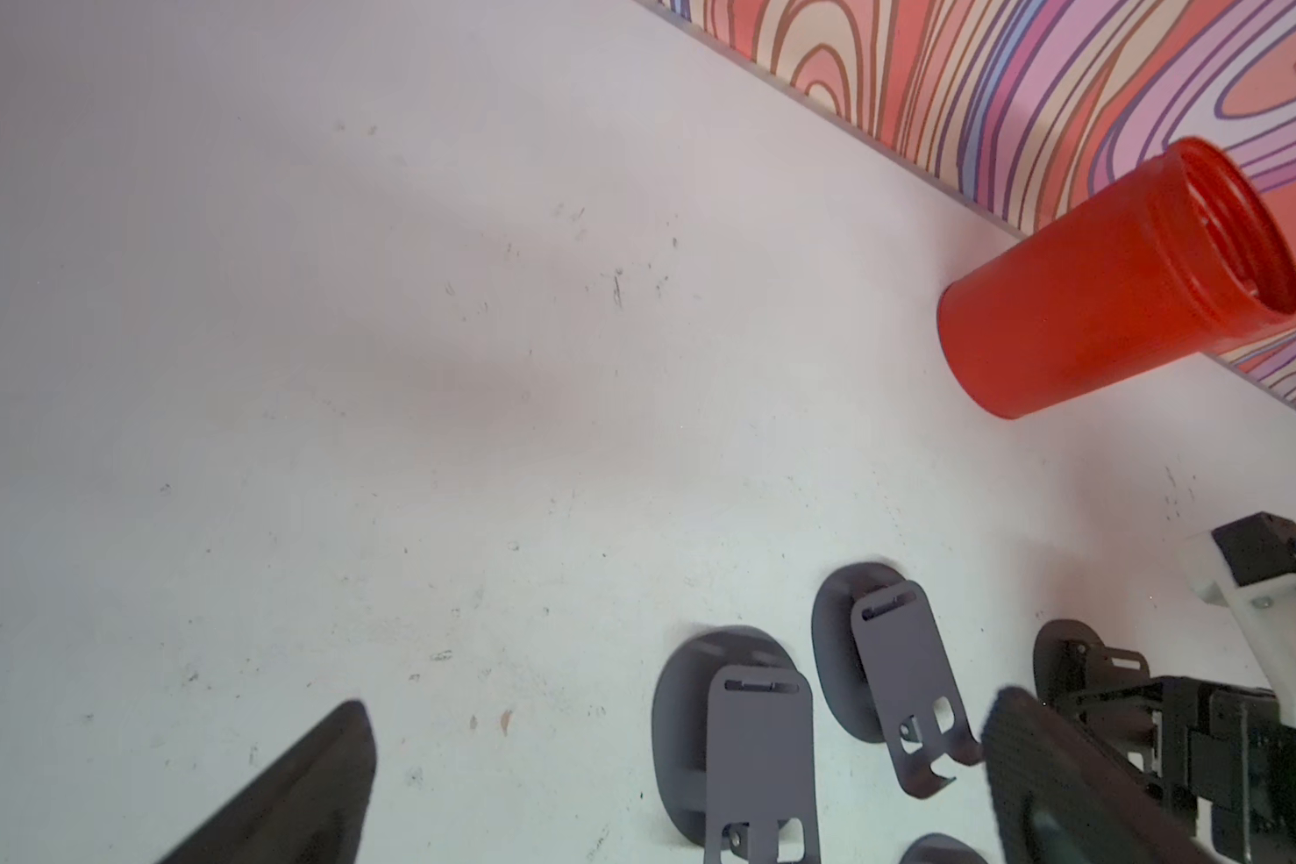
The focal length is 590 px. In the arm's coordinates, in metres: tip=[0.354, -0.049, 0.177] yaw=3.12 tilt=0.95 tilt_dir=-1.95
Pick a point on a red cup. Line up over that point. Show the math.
Red cup: at (1160, 274)
Where the gripper would land: (472, 697)
Error right in the picture ≈ 0.307 m
Error up in the picture ≈ 0.189 m
Picture right, in the arm's axes = (cos(yaw), sin(yaw)) = (cos(3.12), sin(3.12)) = (-1.000, 0.022)
Picture up, in the arm's axes = (-sin(yaw), cos(yaw)) = (-0.022, -1.000)
Move = error right × picture right + error up × picture up = 0.307 × (-1.000, 0.022) + 0.189 × (-0.022, -1.000) = (-0.311, -0.182) m
Target = tip + move = (0.354, -0.049) + (-0.311, -0.182) = (0.043, -0.231) m
Length of the move = √((-0.311)² + (-0.182)²) = 0.360 m
Lined up before the move (within 0.02 m)? 0.360 ≥ 0.02, so no
